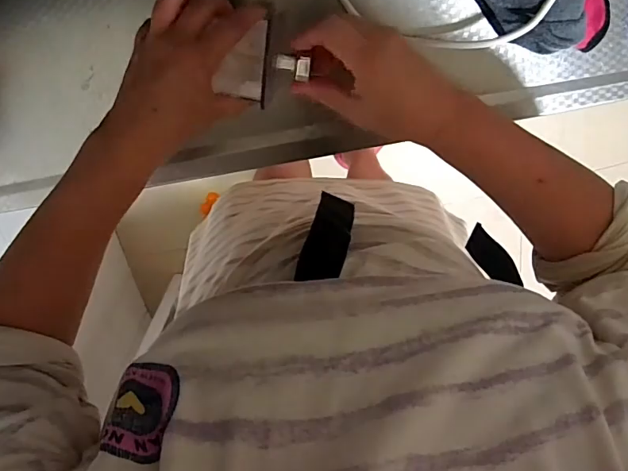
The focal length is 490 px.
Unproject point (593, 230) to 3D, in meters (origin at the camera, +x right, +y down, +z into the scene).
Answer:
(0.200, 0.004, 0.311)

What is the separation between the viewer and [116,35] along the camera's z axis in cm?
40.2

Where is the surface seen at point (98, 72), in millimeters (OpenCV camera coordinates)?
(-207, -151, 419)

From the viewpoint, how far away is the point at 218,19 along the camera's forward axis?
12.81 inches

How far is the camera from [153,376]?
241 millimetres

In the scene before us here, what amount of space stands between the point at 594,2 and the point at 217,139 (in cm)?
39.7

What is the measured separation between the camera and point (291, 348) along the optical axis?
24.5 cm

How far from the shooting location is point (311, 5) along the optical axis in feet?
1.27

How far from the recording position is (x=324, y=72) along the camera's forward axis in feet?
1.15

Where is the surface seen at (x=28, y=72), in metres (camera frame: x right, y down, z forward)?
(-0.290, -0.155, 0.415)

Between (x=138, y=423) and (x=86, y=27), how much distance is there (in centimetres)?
36.6

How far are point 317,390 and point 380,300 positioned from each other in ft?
0.22

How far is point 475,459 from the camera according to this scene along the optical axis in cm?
19.7

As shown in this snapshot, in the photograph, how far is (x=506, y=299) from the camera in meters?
0.26

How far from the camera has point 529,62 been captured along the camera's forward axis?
41.6 centimetres
